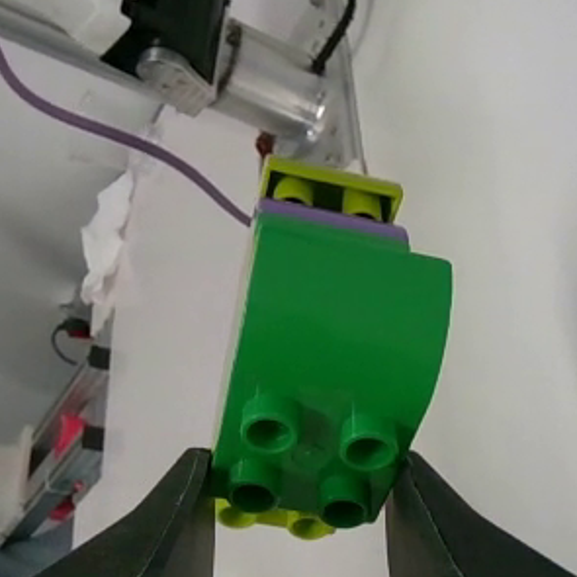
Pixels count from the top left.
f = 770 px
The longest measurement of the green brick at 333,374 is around 48 mm.
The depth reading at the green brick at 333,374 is 119 mm.
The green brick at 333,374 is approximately 31 mm in width.
